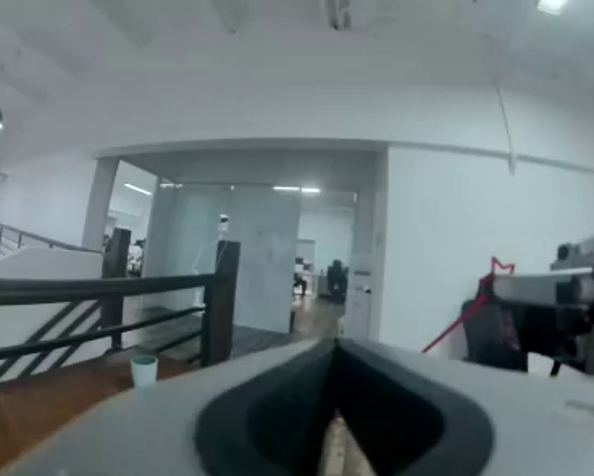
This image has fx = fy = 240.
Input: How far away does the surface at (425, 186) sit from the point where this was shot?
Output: approx. 4.2 ft
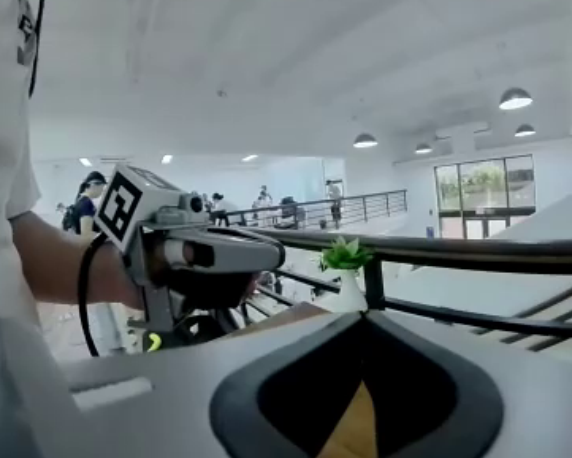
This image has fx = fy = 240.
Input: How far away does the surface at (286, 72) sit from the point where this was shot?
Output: approx. 10.8 ft
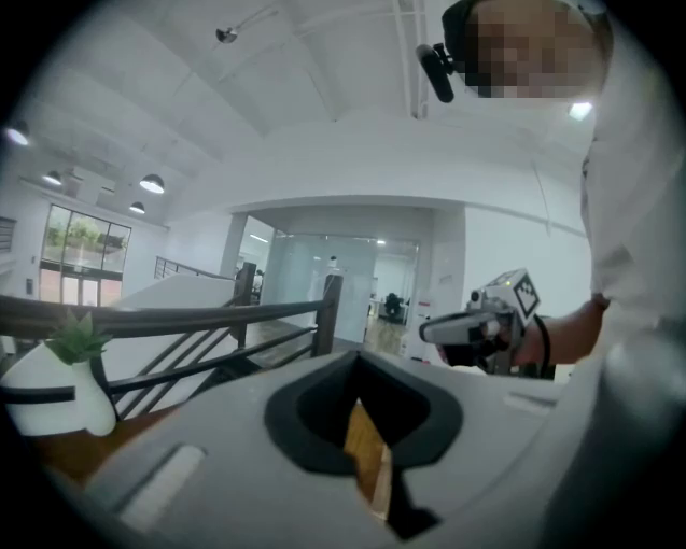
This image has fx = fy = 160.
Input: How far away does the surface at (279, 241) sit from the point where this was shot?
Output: approx. 11.3 ft
